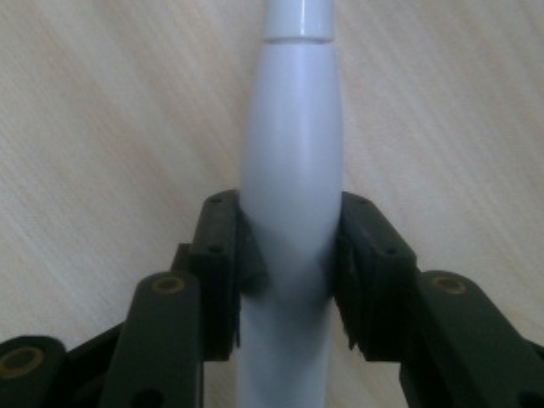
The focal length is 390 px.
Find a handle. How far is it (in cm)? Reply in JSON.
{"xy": [290, 213], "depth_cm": 8.5}
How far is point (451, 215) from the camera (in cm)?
12.8
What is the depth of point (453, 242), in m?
0.13
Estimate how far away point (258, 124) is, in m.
0.09
